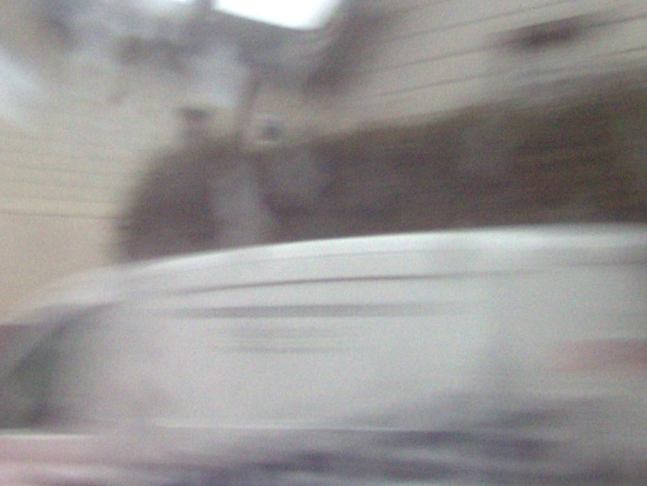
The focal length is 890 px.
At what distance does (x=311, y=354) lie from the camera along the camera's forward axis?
9.44ft

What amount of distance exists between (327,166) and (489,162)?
1586 millimetres

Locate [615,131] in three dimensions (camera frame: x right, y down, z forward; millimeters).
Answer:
(1766, -645, 5886)

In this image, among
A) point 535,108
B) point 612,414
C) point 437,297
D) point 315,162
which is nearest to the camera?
point 612,414

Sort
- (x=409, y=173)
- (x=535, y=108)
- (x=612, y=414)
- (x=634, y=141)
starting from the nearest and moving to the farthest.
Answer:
(x=612, y=414) < (x=634, y=141) < (x=535, y=108) < (x=409, y=173)

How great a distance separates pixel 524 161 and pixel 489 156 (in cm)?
23

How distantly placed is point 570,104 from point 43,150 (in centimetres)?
1210

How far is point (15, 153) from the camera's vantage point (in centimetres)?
1579

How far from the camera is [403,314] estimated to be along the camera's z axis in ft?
9.11

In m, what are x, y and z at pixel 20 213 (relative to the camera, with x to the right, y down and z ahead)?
(-5.52, -0.55, 15.79)

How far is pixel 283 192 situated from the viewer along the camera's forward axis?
7582 millimetres

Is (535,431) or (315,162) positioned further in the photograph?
(315,162)

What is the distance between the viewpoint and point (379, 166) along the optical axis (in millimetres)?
6958

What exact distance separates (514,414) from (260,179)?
18.3 feet

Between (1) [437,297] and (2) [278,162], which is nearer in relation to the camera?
(1) [437,297]

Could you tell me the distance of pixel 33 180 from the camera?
1600 cm

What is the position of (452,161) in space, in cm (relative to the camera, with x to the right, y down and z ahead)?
(87, -54, 646)

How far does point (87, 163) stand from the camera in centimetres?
1681

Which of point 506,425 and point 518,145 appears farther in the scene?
point 518,145

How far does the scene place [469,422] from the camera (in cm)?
257

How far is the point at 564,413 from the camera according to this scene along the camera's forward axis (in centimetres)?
245

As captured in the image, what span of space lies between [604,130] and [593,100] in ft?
0.85

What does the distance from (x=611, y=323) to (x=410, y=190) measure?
4.38 m
